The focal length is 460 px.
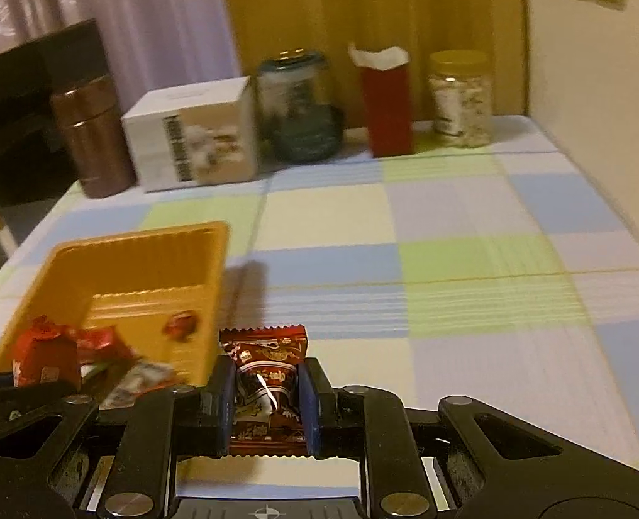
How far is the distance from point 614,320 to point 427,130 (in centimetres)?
48.3

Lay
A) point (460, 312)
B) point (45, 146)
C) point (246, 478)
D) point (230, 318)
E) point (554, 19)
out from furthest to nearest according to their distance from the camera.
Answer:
1. point (45, 146)
2. point (554, 19)
3. point (230, 318)
4. point (460, 312)
5. point (246, 478)

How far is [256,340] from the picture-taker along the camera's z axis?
5.82 inches

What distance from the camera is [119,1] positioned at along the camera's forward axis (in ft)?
4.52

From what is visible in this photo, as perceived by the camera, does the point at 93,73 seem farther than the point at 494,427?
Yes

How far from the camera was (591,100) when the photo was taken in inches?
21.04

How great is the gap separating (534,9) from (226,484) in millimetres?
789

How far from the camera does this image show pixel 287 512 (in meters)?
0.06

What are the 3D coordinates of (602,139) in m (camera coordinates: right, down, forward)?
(0.377, -0.153, 0.526)

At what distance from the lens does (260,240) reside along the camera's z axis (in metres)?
0.56

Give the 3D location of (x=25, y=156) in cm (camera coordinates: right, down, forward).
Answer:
(-67.4, -24.1, 92.0)

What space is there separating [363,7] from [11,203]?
3.094 feet

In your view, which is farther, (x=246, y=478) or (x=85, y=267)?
(x=85, y=267)

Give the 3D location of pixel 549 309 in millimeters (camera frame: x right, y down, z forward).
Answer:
(217, 46, 405)

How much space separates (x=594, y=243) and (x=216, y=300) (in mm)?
412

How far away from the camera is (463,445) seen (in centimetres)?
7.5

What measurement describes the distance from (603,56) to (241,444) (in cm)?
60.1

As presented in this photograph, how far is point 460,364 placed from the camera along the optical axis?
37.2 cm

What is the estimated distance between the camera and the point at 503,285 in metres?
0.44

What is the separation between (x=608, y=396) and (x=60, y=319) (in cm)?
52.5

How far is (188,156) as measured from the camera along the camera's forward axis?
2.223 feet

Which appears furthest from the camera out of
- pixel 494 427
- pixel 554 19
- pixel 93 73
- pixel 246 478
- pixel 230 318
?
pixel 93 73

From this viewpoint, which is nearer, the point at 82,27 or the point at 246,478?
the point at 246,478
